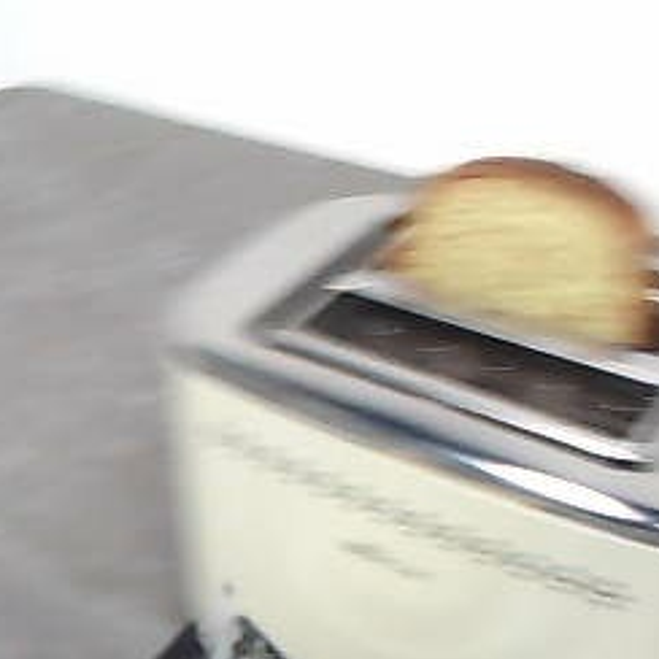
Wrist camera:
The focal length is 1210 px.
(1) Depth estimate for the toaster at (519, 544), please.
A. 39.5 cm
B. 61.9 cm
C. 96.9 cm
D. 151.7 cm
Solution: A
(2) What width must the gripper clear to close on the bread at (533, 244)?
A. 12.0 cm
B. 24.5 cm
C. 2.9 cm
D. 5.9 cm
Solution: D
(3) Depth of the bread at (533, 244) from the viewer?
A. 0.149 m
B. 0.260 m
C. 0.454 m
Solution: C
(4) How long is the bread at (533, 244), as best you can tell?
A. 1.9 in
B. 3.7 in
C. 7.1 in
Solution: B
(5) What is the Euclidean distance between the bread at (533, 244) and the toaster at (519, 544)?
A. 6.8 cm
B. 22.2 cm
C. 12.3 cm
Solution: C
